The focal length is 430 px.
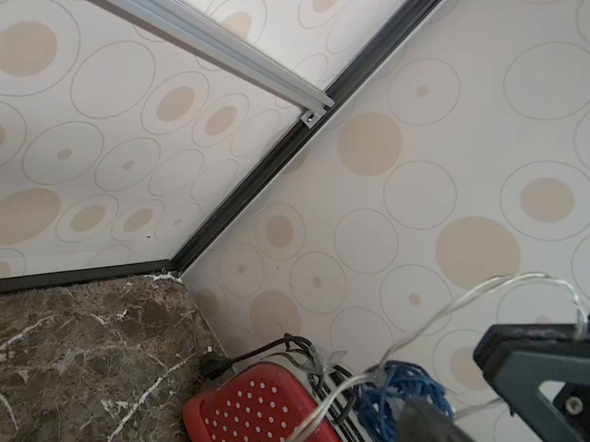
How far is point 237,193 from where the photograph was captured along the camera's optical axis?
2.854ft

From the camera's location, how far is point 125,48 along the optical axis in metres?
0.411

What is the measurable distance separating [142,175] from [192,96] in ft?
0.483

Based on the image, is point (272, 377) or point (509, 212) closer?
point (272, 377)

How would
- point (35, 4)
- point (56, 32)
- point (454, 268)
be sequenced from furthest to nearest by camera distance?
1. point (454, 268)
2. point (56, 32)
3. point (35, 4)

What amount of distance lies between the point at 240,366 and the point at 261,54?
55.2 centimetres

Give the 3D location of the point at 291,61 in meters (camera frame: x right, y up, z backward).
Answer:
(-0.009, 0.225, -0.643)

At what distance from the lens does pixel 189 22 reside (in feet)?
1.310

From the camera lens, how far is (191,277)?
0.940 m

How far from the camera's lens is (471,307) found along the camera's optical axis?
742 mm

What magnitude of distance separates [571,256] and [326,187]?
344 mm

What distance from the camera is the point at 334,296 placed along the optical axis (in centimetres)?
82.0

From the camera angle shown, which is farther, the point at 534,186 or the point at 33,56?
the point at 534,186

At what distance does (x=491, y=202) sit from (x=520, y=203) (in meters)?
0.034

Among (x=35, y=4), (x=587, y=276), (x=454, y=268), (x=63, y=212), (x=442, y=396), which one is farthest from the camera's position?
(x=454, y=268)

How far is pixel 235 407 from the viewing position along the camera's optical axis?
0.599 m

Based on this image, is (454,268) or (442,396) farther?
(454,268)

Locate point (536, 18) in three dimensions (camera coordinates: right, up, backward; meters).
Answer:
(0.335, 0.280, -0.705)

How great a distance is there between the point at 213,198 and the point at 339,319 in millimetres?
307

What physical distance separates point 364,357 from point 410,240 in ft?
0.658

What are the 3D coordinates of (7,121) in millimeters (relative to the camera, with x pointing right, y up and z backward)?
(-293, 94, -376)

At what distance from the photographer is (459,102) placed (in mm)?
743

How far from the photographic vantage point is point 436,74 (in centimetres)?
75.4
